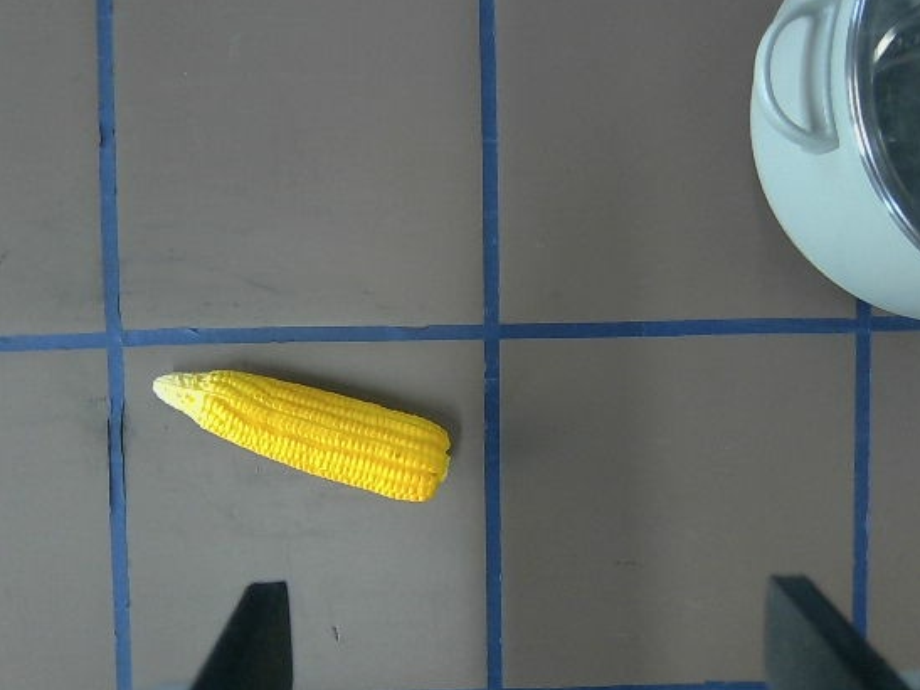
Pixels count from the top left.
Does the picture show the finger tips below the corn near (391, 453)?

Yes.

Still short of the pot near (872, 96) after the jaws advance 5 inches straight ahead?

yes

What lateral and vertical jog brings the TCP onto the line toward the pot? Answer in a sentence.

Shift 7.0 inches to the right and 5.4 inches up.

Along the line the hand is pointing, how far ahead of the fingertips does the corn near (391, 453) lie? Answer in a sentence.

It's 11.3 inches.

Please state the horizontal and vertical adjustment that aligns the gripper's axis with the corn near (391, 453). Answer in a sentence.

The sideways and vertical offset from the gripper's axis to the corn near (391, 453) is 2.1 inches to the left and 2.1 inches down.

